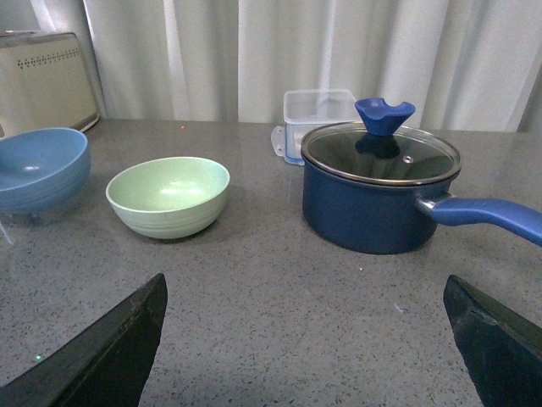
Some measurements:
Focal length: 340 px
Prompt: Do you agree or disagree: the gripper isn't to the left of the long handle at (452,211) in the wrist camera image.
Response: disagree

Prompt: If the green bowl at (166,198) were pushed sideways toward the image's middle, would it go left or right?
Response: right

